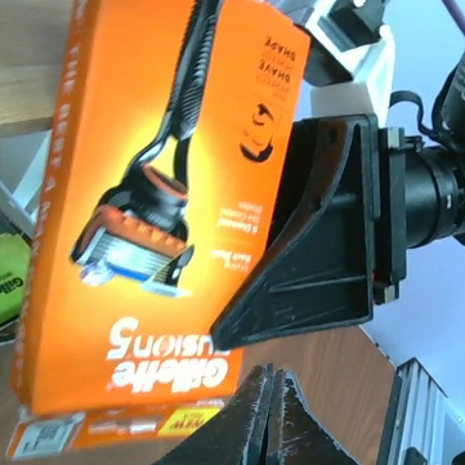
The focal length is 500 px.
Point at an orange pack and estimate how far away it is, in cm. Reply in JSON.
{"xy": [183, 72], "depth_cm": 19.1}
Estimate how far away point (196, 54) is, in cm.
19.1
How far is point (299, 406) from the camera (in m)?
0.11
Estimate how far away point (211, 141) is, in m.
0.21
